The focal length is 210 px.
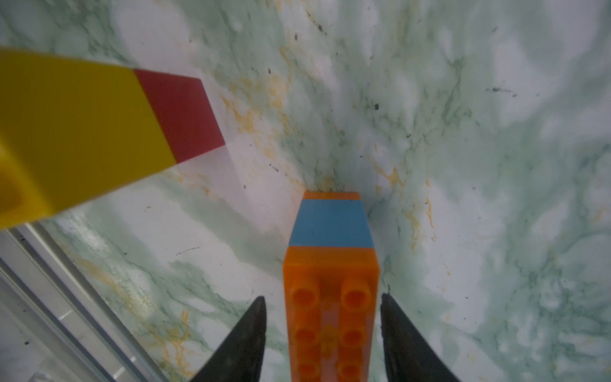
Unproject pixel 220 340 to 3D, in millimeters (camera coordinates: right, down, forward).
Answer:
(-75, 111, 164)

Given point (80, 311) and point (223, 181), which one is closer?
point (223, 181)

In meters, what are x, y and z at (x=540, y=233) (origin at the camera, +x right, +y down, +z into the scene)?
(0.132, 0.026, 0.126)

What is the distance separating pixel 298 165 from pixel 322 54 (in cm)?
5.1

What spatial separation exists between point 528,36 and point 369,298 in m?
0.126

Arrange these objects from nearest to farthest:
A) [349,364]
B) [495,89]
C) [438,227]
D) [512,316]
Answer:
[349,364] < [495,89] < [438,227] < [512,316]

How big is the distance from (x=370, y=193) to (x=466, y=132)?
0.055 m

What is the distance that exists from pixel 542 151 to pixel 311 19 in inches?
5.18

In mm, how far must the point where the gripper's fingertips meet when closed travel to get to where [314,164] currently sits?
67

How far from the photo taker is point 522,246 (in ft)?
0.423

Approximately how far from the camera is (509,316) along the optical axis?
147mm

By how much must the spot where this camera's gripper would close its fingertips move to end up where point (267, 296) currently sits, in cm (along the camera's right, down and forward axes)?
(-3.9, 2.0, 5.3)

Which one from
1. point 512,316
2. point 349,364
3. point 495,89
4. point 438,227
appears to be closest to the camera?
point 349,364

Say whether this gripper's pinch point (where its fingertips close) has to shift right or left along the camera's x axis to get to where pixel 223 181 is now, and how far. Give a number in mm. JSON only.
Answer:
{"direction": "left", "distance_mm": 58}

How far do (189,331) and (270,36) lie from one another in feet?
0.638

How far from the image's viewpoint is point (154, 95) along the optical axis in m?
0.075

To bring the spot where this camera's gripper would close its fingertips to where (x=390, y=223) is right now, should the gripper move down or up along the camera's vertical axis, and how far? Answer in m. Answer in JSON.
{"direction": "up", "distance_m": 0.031}

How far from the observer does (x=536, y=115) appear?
4.13 inches

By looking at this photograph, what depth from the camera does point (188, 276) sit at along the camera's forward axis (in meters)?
0.144

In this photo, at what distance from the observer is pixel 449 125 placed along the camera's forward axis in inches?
4.24

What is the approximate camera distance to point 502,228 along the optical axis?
0.125 m

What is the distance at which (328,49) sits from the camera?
0.098 metres

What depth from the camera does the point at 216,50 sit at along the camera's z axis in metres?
0.100

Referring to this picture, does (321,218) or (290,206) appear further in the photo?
(290,206)

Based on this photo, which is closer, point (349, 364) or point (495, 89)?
point (349, 364)

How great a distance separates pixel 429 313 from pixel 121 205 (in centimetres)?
21.0

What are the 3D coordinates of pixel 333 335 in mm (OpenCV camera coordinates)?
(6, 49, 75)
